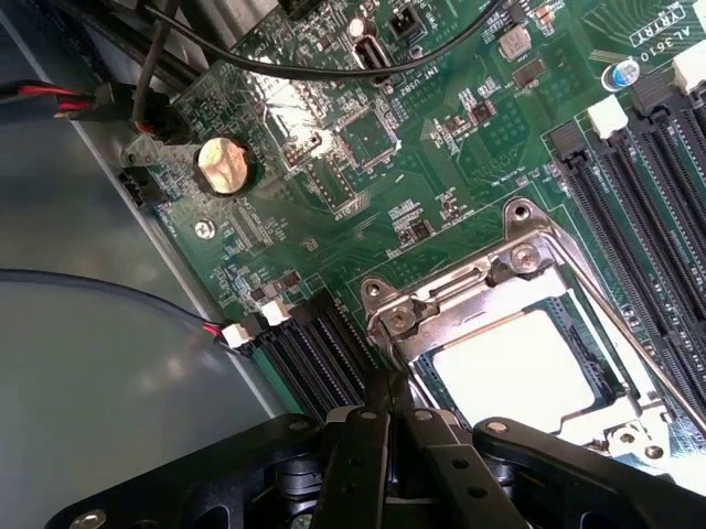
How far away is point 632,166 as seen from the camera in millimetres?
122

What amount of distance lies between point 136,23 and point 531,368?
0.197 metres

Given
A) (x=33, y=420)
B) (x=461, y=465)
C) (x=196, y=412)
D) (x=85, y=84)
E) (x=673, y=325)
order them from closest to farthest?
(x=461, y=465) → (x=33, y=420) → (x=673, y=325) → (x=196, y=412) → (x=85, y=84)

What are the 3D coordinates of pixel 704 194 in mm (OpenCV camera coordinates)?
(99, -21, 121)

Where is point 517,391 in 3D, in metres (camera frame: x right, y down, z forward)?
(0.056, 0.042, 0.147)

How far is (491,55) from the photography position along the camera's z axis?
12.7 centimetres

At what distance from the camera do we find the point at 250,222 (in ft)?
0.542

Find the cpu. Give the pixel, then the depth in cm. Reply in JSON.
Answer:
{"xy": [513, 368], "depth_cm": 14.5}

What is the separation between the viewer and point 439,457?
3.51 inches

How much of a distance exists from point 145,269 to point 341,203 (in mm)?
78

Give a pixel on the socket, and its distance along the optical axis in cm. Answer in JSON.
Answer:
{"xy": [503, 259], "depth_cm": 13.8}

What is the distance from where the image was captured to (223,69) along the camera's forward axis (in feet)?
0.495

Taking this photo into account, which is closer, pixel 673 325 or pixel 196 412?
pixel 673 325

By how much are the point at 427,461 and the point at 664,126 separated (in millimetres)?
107

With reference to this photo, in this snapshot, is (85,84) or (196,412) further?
(85,84)

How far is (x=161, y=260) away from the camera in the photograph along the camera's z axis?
6.74 inches

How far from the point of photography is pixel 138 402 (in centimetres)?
13.5

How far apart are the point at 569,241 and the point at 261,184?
0.348ft

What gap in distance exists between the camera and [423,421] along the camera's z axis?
0.111 m
